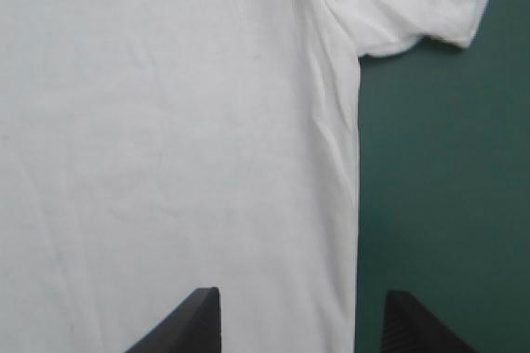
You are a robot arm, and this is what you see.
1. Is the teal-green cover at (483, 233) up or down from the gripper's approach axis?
down
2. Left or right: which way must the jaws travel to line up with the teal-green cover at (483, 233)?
right
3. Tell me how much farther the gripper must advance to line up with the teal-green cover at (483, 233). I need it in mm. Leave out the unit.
119
